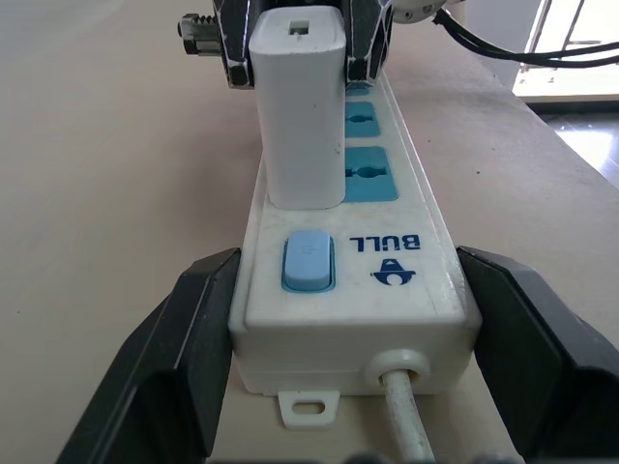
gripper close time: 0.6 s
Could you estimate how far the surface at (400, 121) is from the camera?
I'd estimate 15.4 cm.
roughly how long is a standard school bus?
A full-size school bus is roughly 11 to 12 metres long.
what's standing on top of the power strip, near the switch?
A tall white block that looks like a plug or adapter is on the power strip.
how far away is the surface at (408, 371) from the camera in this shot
Looks like 9.4 cm.
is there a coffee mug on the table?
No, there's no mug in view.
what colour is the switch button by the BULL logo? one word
Blue
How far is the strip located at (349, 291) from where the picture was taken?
Roughly 9.0 cm from the viewpoint.
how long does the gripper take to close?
0.6 s
